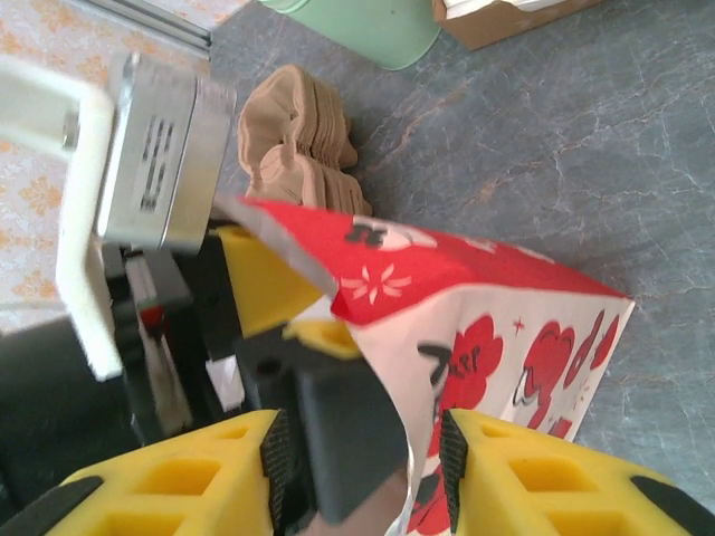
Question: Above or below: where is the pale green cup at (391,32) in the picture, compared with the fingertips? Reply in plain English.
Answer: The pale green cup at (391,32) appears above the fingertips in the picture.

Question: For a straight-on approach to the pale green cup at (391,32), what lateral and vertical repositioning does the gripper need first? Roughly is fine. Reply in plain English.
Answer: To line the gripper up with the pale green cup at (391,32), it should move 3 cm to the right and 9 cm up.

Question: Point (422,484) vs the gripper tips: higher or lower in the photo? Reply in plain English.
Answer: In the photo, point (422,484) appears lower than the gripper tips.

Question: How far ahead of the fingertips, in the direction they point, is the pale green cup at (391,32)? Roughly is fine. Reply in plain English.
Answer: The along-axis distance from the fingertips to the pale green cup at (391,32) works out to 38 cm.

